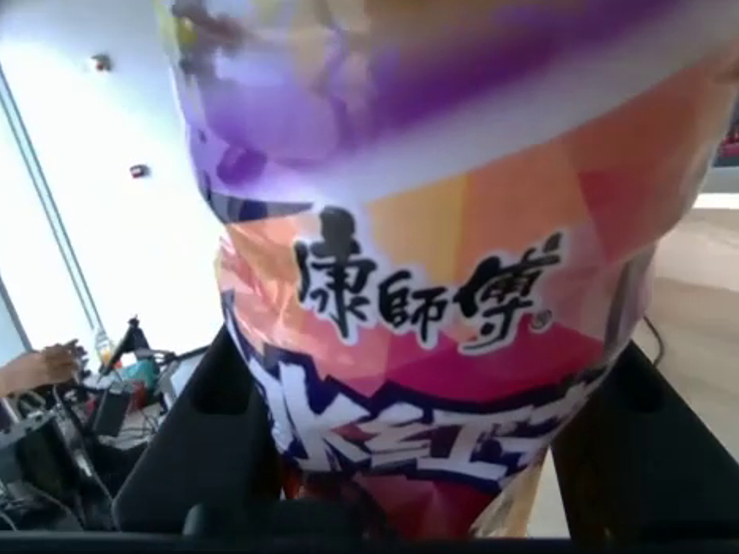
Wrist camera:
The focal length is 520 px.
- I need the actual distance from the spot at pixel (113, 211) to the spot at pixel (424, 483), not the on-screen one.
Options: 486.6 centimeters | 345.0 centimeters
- 345.0 centimeters
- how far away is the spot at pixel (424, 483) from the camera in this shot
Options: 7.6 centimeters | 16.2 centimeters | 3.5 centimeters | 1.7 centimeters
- 7.6 centimeters
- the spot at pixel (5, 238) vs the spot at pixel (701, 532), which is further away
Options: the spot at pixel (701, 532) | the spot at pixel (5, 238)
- the spot at pixel (5, 238)
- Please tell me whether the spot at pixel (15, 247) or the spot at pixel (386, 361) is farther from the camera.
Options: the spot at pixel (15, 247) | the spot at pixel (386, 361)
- the spot at pixel (15, 247)
